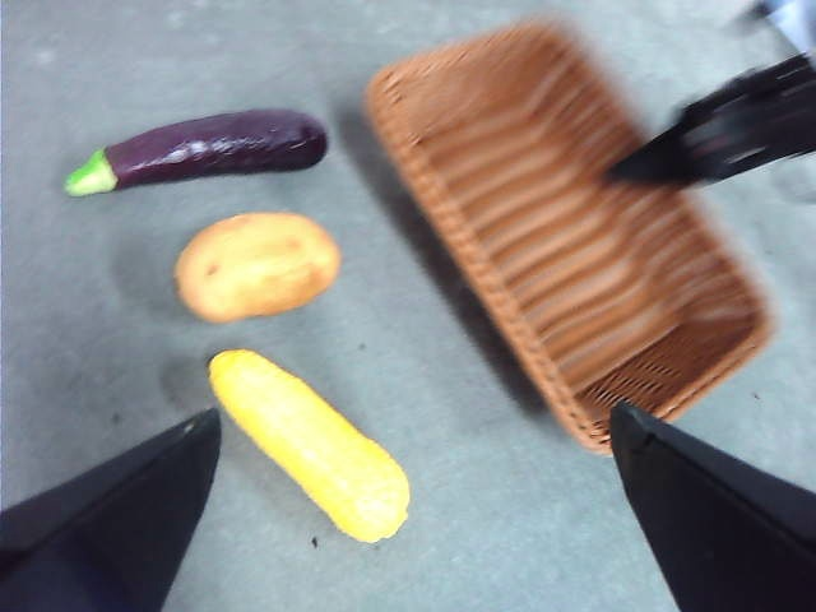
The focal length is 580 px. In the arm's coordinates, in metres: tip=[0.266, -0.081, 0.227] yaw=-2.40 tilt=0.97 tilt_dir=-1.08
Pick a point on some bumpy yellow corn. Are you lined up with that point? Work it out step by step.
Bumpy yellow corn: at (344, 471)
Spot straight below the gripper: (282, 567)
Error right in the picture ≈ 0.021 m
Error up in the picture ≈ 0.041 m
Picture right, in the arm's axes = (cos(yaw), sin(yaw)) = (cos(-2.40), sin(-2.40)) = (-0.737, -0.675)
Picture up, in the arm's axes = (-sin(yaw), cos(yaw)) = (0.675, -0.737)
Move = error right × picture right + error up × picture up = 0.021 × (-0.737, -0.675) + 0.041 × (0.675, -0.737) = (0.012, -0.044) m
Goal = tip + move = (0.266, -0.081) + (0.012, -0.044) = (0.278, -0.125) m
Distance to move = √(0.012² + (-0.044)²) = 0.046 m
Lined up (within 0.02 m)? 0.046 ≥ 0.02, so no
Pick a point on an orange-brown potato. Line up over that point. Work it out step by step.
Orange-brown potato: at (256, 264)
Spot straight below the gripper: (282, 567)
Error right in the picture ≈ -0.040 m
Error up in the picture ≈ 0.145 m
Picture right, in the arm's axes = (cos(yaw), sin(yaw)) = (cos(-2.40), sin(-2.40)) = (-0.737, -0.675)
Picture up, in the arm's axes = (-sin(yaw), cos(yaw)) = (0.675, -0.737)
Move = error right × picture right + error up × picture up = -0.040 × (-0.737, -0.675) + 0.145 × (0.675, -0.737) = (0.127, -0.080) m
Goal = tip + move = (0.266, -0.081) + (0.127, -0.080) = (0.393, -0.161) m
Distance to move = √(0.127² + (-0.080)²) = 0.150 m
Lined up to begin with (within 0.02 m)? 0.150 ≥ 0.02, so no
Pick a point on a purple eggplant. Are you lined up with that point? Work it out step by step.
Purple eggplant: at (250, 140)
Spot straight below the gripper: (282, 567)
Error right in the picture ≈ -0.057 m
Error up in the picture ≈ 0.253 m
Picture right, in the arm's axes = (cos(yaw), sin(yaw)) = (cos(-2.40), sin(-2.40)) = (-0.737, -0.675)
Picture up, in the arm's axes = (-sin(yaw), cos(yaw)) = (0.675, -0.737)
Move = error right × picture right + error up × picture up = -0.057 × (-0.737, -0.675) + 0.253 × (0.675, -0.737) = (0.213, -0.148) m
Goal = tip + move = (0.266, -0.081) + (0.213, -0.148) = (0.479, -0.229) m
Distance to move = √(0.213² + (-0.148)²) = 0.259 m
Lined up (within 0.02 m)? 0.259 ≥ 0.02, so no
